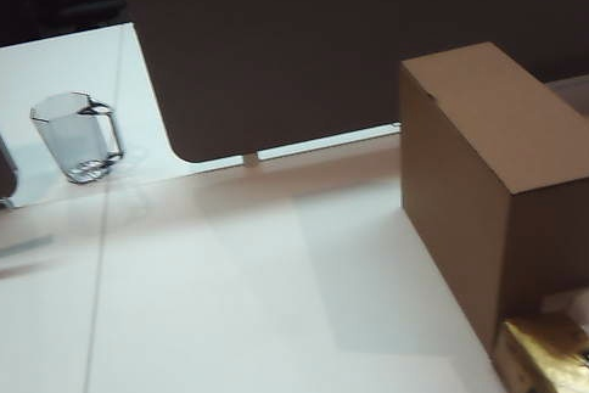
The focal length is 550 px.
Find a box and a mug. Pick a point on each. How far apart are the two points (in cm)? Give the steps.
Box: pixel (512, 183), depth ≈ 37.0 cm
Mug: pixel (78, 138), depth ≈ 74.0 cm
Difference across the image ≈ 43.4 cm
Depth difference = 74.0 − 37.0 = 37.0 cm
Total distance = √(difference across the image² + depth difference²) = √(43.4² + 37.0²) = 57.0 cm
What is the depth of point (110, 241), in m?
0.677
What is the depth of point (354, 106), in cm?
72.1
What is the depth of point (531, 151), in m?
0.391
